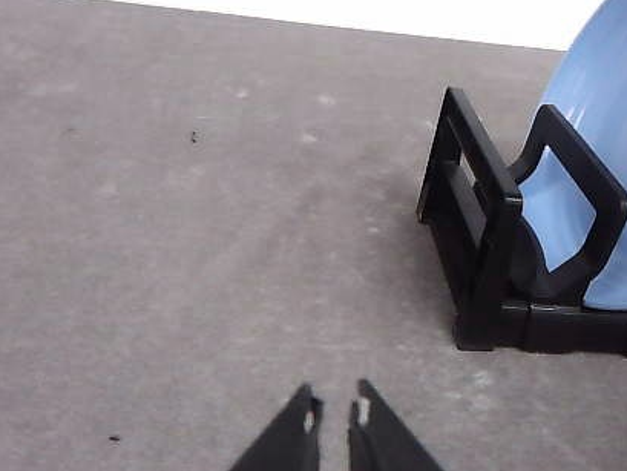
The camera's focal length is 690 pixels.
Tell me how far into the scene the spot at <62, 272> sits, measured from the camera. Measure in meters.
0.329 m
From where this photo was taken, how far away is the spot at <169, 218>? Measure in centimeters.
37.7 cm
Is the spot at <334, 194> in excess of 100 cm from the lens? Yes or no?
no
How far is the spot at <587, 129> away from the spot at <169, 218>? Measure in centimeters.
24.1 cm
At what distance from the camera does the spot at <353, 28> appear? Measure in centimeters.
71.3 cm
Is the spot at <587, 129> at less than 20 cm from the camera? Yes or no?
no
